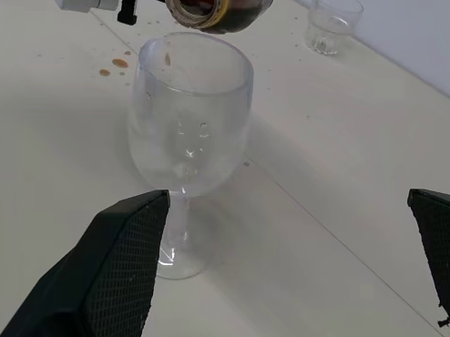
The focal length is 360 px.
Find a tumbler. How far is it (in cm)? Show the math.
Position in the image: (333, 21)
Edges: (308, 16), (353, 29)
Size in pixels = √((353 − 308)² + (29 − 16)²) = 47 px
Actual size ≈ 7.6 cm
Distance = focal length × actual size / size in pixels = 360 × 7.6 / 47 = 58.2 cm
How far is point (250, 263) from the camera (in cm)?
31.0
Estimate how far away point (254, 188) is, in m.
0.368
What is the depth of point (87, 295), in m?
0.058
